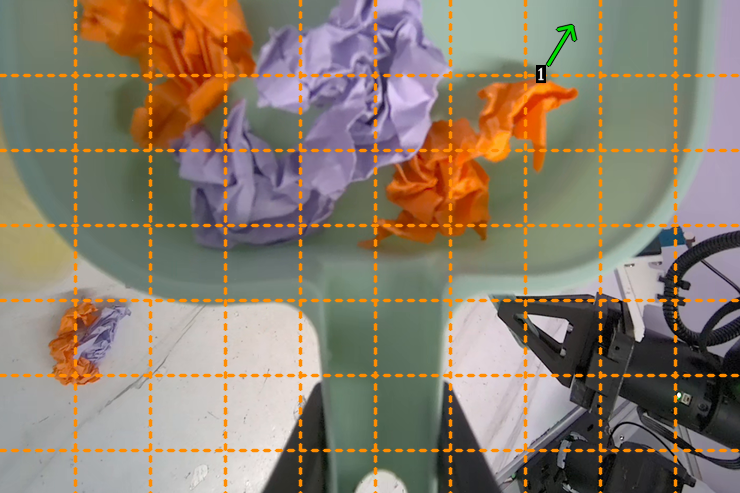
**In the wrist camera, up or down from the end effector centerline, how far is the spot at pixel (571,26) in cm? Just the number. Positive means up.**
8.4

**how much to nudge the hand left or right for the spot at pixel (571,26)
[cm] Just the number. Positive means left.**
-5.1

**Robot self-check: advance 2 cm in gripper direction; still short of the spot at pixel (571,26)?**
yes

